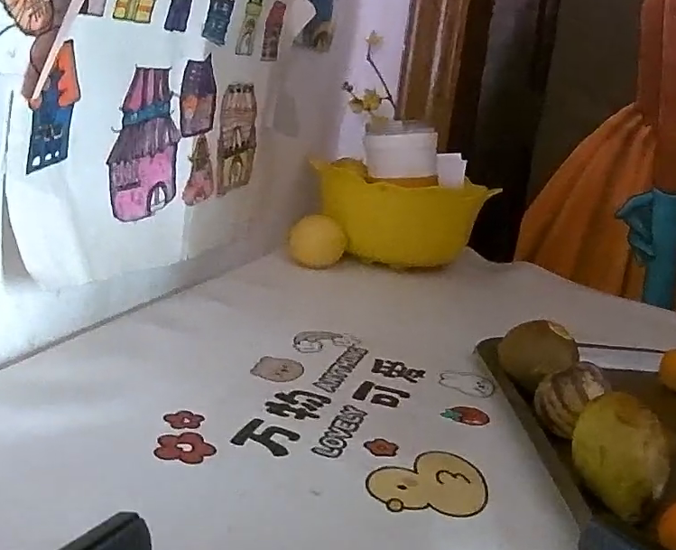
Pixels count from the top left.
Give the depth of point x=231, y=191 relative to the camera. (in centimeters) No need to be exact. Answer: 60cm
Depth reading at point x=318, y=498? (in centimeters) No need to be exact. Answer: 30cm
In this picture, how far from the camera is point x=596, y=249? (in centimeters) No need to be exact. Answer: 102cm
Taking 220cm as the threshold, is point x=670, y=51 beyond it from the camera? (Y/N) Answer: N
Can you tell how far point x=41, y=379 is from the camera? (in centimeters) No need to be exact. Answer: 36cm
